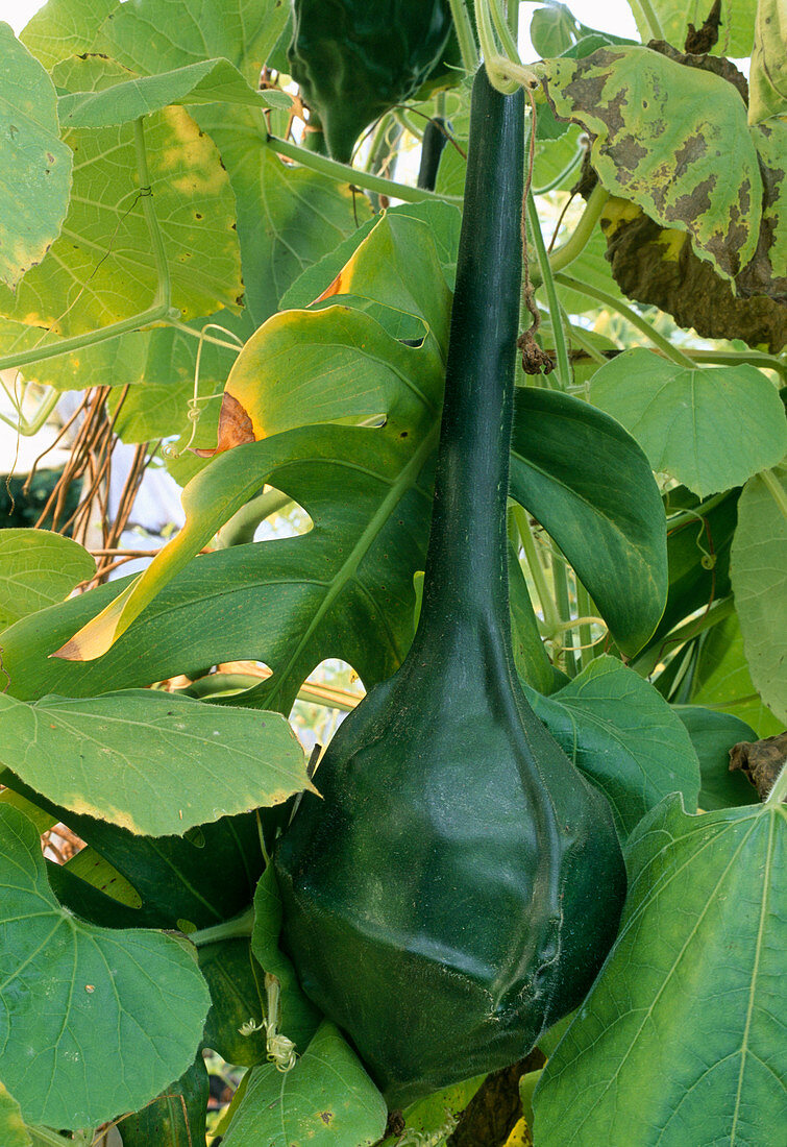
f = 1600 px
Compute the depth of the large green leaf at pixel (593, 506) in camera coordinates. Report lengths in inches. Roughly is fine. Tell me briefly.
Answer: 30 in from the camera.
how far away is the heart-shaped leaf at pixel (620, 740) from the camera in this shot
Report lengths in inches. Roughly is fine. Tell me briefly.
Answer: 29 in, roughly.
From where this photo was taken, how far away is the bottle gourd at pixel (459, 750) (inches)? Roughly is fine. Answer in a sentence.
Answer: The camera is 25 in from the bottle gourd at pixel (459, 750).
